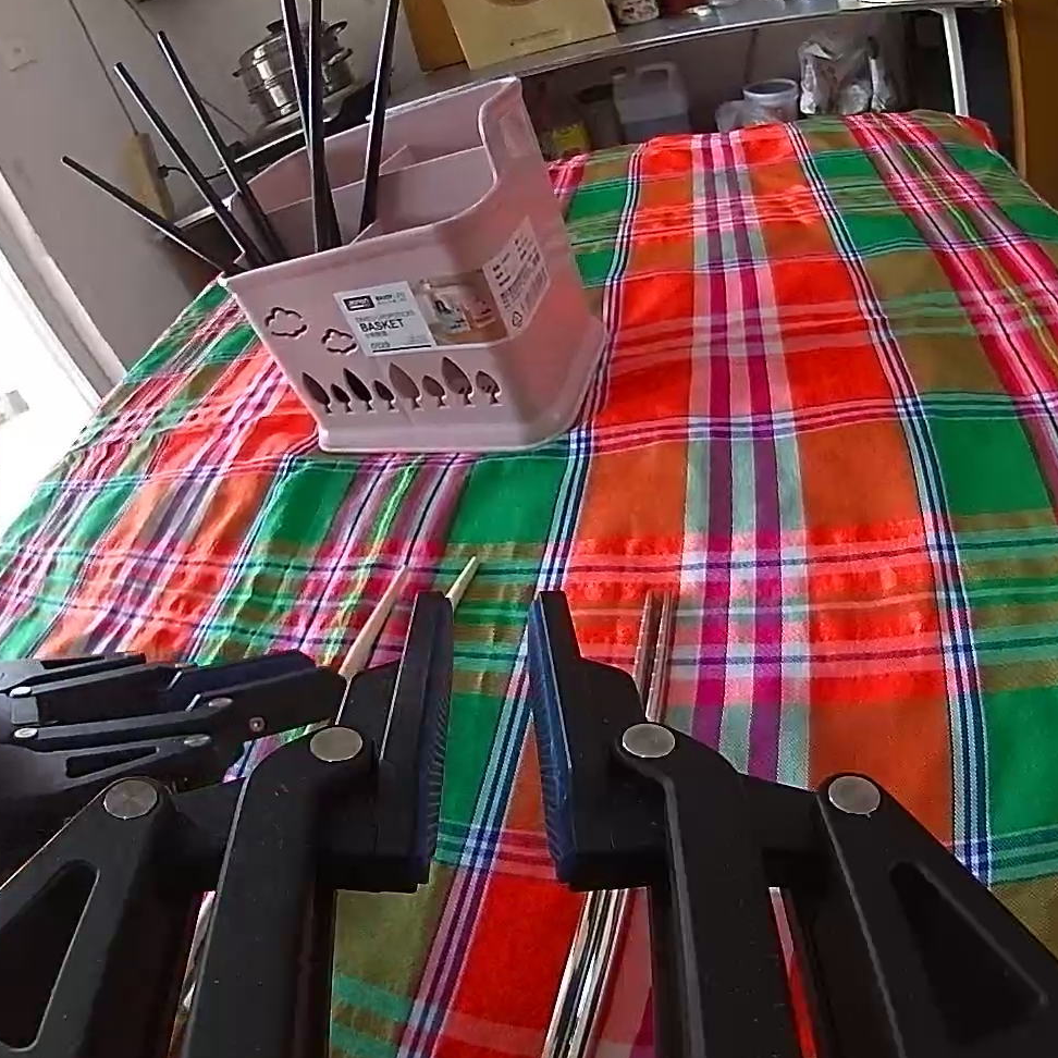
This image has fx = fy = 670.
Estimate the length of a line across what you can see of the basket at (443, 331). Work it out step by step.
Actual size: about 15.4 cm
Edges: (266, 346), (568, 241)
Size in pixels = sqrt((568 - 266)^2 + (346 - 241)^2) = 320 px
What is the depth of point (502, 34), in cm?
116.5
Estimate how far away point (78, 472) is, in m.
0.464
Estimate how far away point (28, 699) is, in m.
0.166
